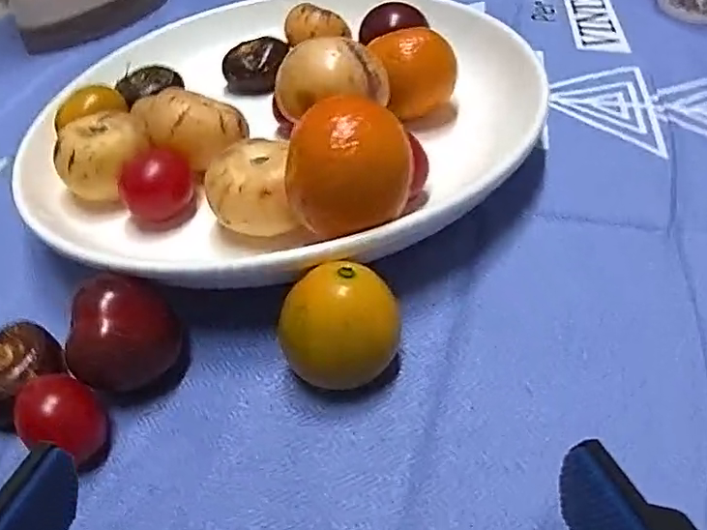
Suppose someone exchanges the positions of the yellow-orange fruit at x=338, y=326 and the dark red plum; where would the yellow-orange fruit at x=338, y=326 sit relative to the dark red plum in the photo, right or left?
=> left
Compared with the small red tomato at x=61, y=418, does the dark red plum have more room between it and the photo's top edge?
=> no
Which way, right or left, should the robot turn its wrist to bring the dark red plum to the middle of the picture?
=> left
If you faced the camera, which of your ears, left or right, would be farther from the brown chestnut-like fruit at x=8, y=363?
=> left
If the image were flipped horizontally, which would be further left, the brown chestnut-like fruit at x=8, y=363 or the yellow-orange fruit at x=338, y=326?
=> the yellow-orange fruit
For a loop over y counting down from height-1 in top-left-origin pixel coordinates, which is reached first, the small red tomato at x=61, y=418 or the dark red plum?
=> the small red tomato
